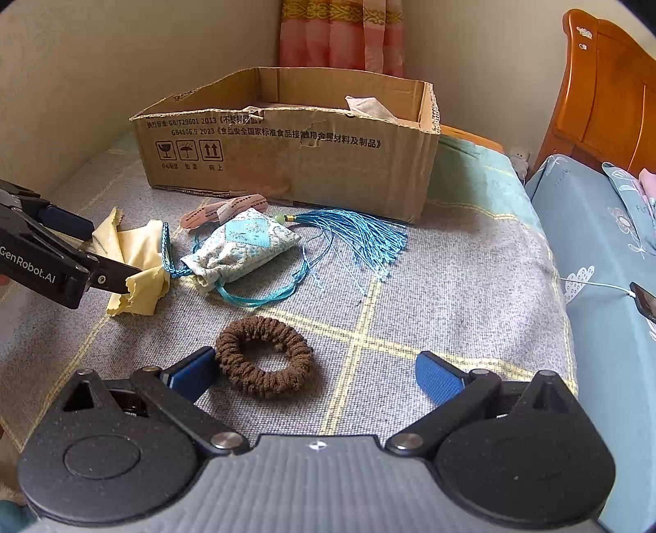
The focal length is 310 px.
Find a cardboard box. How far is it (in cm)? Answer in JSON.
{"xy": [281, 134], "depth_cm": 19.2}
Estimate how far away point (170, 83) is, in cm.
42.3
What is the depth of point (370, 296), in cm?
18.3
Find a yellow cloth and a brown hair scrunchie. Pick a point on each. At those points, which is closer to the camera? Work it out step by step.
Yellow cloth: pixel (137, 247), depth: about 18.1 cm
Brown hair scrunchie: pixel (247, 376), depth: about 13.3 cm
Compare the depths: 13.3 < 18.1
Closer to the camera: brown hair scrunchie
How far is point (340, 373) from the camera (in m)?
0.151
